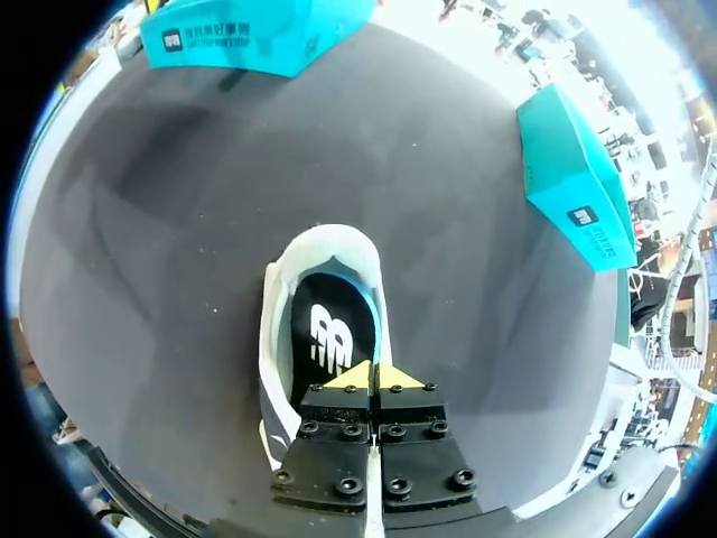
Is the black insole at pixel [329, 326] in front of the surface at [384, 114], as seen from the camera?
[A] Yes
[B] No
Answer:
A
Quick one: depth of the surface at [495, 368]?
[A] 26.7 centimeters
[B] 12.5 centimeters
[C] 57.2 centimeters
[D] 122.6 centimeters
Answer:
A
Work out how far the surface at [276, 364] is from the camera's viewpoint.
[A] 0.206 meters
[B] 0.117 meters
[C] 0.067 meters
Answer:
B
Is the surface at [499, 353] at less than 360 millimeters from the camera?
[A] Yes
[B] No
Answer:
A
